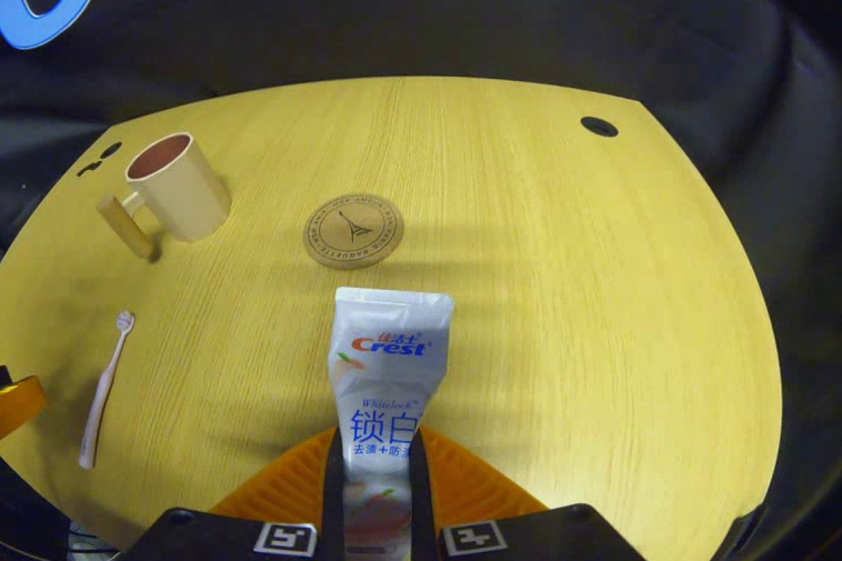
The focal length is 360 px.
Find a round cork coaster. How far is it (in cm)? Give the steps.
Position in the image: (353, 231)
Edge pixels: (304, 231), (402, 231)
Size in the image = 402 − 304 = 98 px
Physical size ≈ 9.3 cm
Distance from the camera = focal length × physical size ÷ size in the image = 360 × 9.3 ÷ 98 = 34.2 cm
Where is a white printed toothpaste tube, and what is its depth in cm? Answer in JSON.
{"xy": [388, 353], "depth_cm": 12.8}
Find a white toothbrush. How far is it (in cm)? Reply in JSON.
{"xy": [127, 317], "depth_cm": 29.7}
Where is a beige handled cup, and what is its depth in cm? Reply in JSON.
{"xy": [171, 178], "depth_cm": 28.5}
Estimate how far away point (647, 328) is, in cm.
23.0
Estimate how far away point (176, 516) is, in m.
0.062
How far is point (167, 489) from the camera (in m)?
0.205
